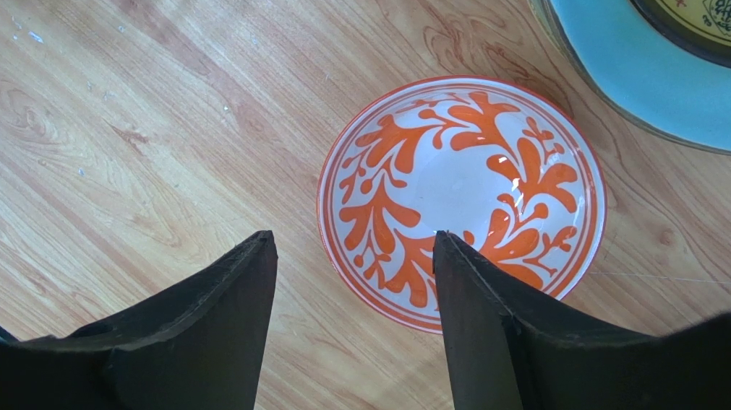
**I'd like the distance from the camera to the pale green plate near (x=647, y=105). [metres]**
0.187

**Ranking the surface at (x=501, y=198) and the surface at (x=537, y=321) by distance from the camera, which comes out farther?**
surface at (x=501, y=198)

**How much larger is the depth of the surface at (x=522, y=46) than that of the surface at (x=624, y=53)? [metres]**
0.032

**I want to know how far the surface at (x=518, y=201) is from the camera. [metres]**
0.224

